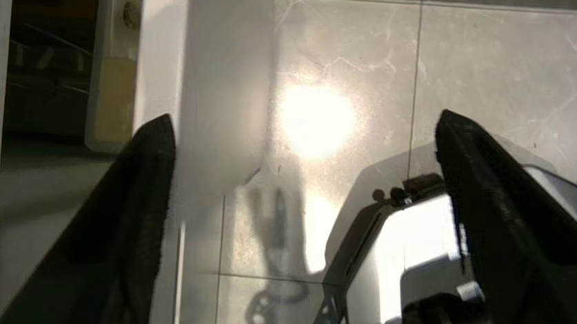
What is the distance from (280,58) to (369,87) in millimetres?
195

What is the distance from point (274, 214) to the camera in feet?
3.134

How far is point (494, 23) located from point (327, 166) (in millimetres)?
450

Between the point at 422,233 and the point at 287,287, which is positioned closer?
the point at 422,233

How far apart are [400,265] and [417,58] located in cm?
45.1

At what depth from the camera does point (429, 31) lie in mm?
942

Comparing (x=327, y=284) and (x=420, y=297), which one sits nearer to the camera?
(x=420, y=297)

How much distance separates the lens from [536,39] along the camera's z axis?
0.917 m

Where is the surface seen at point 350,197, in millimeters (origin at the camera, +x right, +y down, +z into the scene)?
(125, 74, 952)

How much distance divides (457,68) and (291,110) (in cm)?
35.1

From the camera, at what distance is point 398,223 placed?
693 mm

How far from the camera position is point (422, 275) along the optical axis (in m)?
0.699

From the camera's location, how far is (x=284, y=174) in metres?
0.941

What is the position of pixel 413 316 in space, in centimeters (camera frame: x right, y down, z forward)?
(19.6, 24.6, 73.3)

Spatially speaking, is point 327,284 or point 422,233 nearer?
point 422,233

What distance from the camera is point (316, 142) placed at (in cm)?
94.3

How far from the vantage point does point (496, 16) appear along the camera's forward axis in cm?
92.7

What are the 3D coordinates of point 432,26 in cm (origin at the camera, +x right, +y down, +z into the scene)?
(29.4, -28.1, 94.3)

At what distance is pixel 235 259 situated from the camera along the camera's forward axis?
96.3 cm

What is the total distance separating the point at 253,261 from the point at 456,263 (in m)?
0.430

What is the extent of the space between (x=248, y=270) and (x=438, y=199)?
1.465 feet
